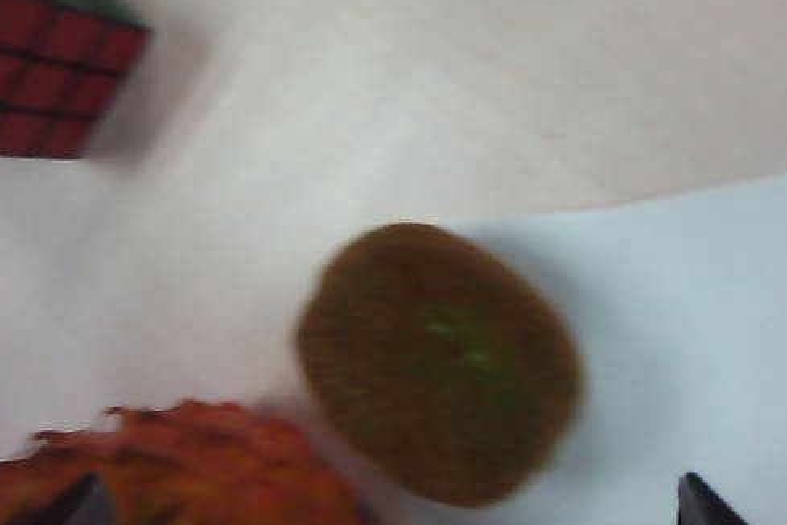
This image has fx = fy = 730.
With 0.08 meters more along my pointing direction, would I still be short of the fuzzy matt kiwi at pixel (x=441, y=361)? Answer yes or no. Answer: no
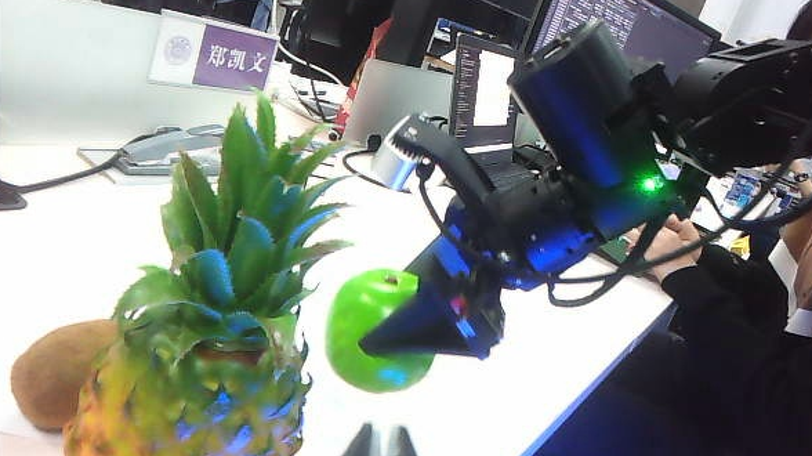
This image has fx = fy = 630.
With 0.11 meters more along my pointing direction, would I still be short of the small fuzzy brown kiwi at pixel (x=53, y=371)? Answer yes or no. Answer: yes
